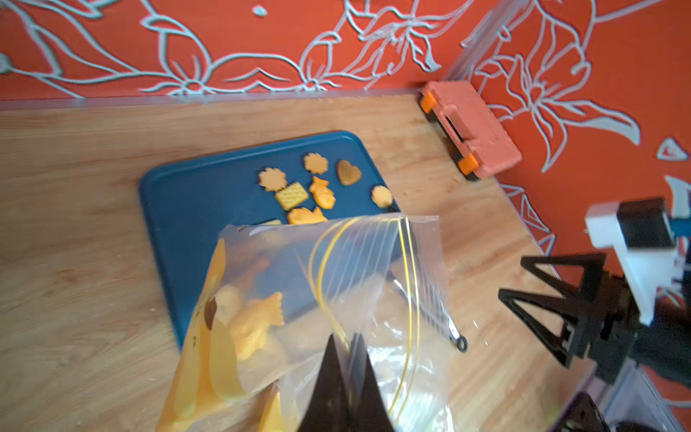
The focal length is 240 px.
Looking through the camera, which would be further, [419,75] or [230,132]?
[419,75]

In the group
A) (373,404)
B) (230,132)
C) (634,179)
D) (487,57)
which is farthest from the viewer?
(487,57)

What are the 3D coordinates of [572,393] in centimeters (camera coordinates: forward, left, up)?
(45.0, -41.5, -32.3)

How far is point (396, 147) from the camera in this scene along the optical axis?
56.9cm

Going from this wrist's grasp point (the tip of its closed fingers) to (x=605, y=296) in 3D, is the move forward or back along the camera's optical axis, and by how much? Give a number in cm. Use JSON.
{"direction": "forward", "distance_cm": 16.5}

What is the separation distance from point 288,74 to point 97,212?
389 millimetres

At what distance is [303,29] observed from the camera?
447 millimetres

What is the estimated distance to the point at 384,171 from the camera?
52.4 cm

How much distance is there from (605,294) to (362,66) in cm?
56.8

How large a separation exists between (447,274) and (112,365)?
1.615 ft

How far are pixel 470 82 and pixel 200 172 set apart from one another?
2.443 ft

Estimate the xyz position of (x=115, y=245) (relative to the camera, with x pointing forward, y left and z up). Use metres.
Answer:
(0.304, 0.295, -0.043)

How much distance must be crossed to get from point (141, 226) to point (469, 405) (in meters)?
0.536

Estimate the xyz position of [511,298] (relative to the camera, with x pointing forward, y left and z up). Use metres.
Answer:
(0.285, -0.190, -0.099)

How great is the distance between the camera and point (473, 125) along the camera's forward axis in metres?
0.622

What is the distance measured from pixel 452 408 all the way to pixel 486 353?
0.369ft

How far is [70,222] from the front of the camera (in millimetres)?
298

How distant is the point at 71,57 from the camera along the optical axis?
1.115 feet

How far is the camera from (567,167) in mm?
595

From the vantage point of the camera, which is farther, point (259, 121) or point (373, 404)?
point (259, 121)

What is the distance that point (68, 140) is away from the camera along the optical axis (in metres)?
0.335

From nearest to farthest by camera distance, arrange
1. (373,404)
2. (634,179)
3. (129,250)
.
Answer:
(373,404), (129,250), (634,179)

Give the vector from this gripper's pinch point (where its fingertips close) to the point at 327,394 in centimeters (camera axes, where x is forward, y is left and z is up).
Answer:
(-2.8, 0.6, 0.2)

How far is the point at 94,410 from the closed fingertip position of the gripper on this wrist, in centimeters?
32.9

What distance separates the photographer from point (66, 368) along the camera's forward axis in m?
0.248

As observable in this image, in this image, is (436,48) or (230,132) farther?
(436,48)

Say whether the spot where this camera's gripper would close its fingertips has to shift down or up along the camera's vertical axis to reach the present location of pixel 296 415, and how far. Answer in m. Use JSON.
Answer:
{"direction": "down", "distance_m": 0.069}
